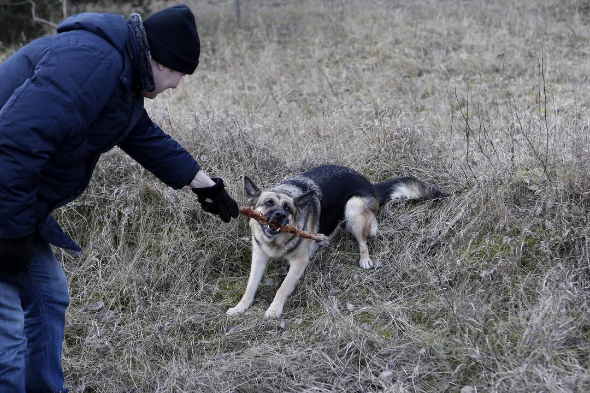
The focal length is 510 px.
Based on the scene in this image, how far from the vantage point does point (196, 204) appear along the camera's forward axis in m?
4.71

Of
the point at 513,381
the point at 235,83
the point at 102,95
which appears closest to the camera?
the point at 102,95

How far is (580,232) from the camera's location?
3.68 m

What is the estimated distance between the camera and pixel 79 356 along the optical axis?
3666 millimetres

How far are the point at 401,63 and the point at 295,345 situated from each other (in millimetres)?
5984

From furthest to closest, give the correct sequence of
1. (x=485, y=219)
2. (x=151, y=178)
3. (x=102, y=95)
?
1. (x=151, y=178)
2. (x=485, y=219)
3. (x=102, y=95)

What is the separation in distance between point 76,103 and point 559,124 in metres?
4.14

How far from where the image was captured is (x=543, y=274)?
3.53 m

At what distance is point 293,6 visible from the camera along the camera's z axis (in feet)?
44.7

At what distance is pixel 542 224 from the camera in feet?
12.8

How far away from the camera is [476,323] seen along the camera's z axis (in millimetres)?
3111

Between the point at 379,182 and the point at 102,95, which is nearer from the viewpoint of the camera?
the point at 102,95

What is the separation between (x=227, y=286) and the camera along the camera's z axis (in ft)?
14.3

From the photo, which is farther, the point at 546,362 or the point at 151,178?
the point at 151,178

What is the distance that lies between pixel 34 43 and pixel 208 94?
544 cm

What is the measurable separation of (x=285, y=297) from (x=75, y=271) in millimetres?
1884

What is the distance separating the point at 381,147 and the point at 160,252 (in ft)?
7.95

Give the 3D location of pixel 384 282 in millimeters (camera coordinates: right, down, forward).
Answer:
(706, 676, 3969)

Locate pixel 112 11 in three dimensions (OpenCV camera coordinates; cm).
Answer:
(-419, -425, 1159)

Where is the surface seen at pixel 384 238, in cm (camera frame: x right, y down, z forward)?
(79, 37, 443)

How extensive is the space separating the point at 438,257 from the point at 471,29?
22.1 feet

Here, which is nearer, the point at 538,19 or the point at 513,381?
the point at 513,381

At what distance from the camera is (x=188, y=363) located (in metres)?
3.48
